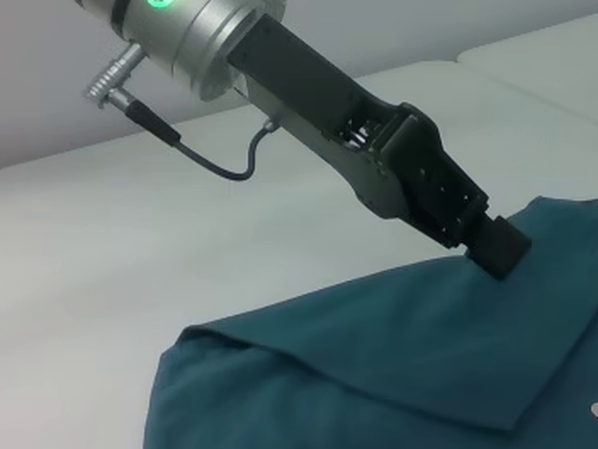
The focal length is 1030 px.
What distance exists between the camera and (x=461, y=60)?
931 mm

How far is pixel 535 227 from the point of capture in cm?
60.3

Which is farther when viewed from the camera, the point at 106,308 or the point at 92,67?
the point at 92,67

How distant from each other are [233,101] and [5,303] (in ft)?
1.113

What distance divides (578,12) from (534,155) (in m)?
0.352

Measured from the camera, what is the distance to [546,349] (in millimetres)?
500

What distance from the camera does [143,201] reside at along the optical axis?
74.4cm

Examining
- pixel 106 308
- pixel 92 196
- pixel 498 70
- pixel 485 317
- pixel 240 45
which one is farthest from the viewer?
pixel 498 70

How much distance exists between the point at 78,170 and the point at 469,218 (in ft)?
1.360

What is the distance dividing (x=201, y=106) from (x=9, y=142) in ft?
0.524

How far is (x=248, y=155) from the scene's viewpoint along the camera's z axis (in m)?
0.737

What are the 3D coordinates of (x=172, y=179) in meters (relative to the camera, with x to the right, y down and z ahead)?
(-0.094, -0.034, 0.773)

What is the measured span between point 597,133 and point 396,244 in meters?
0.207

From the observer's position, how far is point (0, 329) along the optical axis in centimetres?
61.0

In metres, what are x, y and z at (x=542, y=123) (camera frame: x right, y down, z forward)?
(0.185, -0.076, 0.768)

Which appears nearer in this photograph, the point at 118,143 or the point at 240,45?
the point at 240,45

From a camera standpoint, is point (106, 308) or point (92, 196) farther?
point (92, 196)

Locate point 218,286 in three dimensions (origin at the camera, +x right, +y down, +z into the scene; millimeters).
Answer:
(-47, 36, 616)

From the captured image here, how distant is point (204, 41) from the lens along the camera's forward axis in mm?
454

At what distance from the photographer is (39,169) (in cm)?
83.1

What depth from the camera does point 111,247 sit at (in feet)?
2.246

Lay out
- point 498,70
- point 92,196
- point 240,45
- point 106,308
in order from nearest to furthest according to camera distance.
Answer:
1. point 240,45
2. point 106,308
3. point 92,196
4. point 498,70
